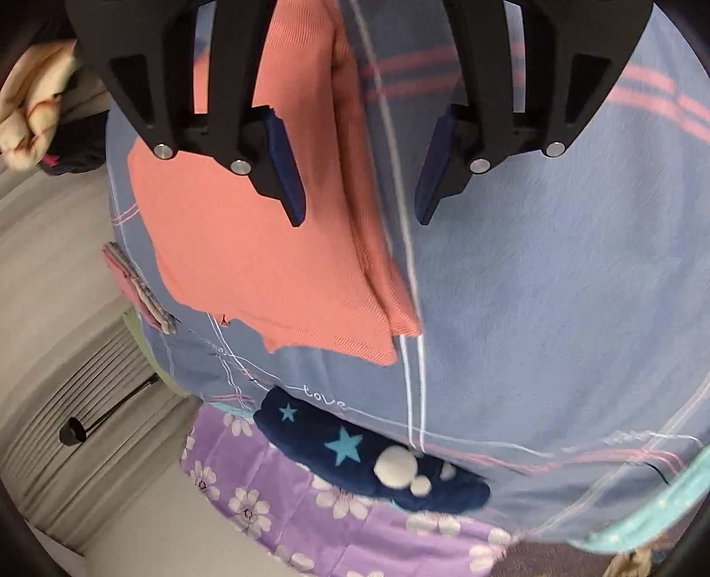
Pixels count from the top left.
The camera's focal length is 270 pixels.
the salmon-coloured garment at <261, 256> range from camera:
200 millimeters.
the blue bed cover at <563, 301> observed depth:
119 millimeters.
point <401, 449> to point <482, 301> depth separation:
195 millimeters.
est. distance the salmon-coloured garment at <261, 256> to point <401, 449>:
321 millimeters.
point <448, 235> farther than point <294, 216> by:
20 millimeters.
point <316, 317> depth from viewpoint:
205 millimeters.
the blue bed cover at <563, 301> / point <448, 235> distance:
75 millimeters.
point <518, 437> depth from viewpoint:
191 millimeters.
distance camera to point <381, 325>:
176 millimeters.
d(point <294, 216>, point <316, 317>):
105 millimeters.
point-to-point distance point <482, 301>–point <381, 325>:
65 millimeters.
